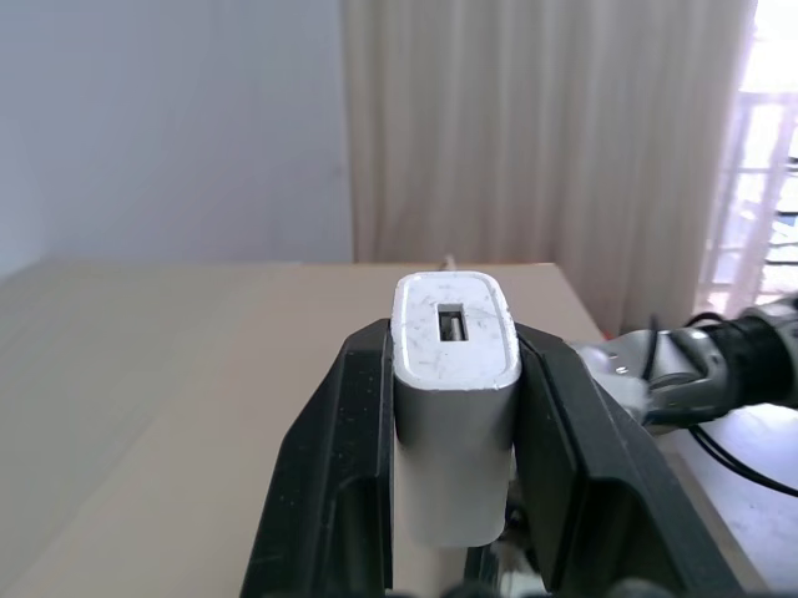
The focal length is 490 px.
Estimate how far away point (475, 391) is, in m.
0.078
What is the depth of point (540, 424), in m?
0.072
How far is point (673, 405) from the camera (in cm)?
29.7
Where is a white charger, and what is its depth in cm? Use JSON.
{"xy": [454, 398], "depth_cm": 7.9}
